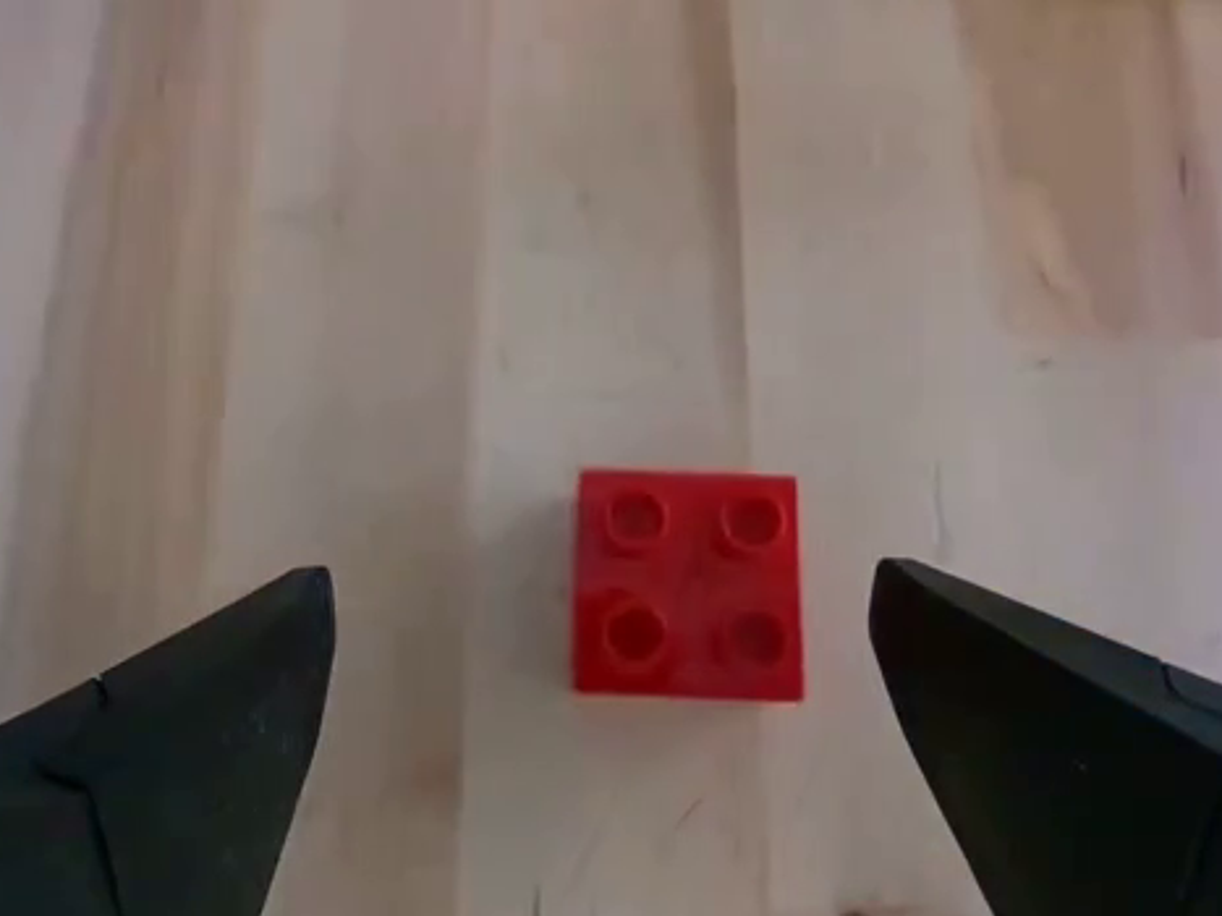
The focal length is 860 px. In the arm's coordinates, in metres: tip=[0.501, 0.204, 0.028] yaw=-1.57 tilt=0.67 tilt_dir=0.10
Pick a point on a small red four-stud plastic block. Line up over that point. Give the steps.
Small red four-stud plastic block: pixel (689, 611)
Where the gripper would land: (623, 620)
Offset right in the image ≈ 0.009 m
Offset up in the image ≈ 0.002 m
Image right, in the arm's axes = (cos(yaw), sin(yaw)) = (cos(-1.57), sin(-1.57)) = (0.001, -1.000)
Image up, in the arm's axes = (-sin(yaw), cos(yaw)) = (1.000, 0.001)
Move = offset right × image right + offset up × image up = 0.009 × (0.001, -1.000) + 0.002 × (1.000, 0.001) = (0.002, -0.009) m
Target = tip + move = (0.501, 0.204) + (0.002, -0.009) = (0.503, 0.195) m
Distance to move = √(0.002² + (-0.009)²) = 0.009 m
Lined up already (within 0.02 m)? 0.009 < 0.02, so yes
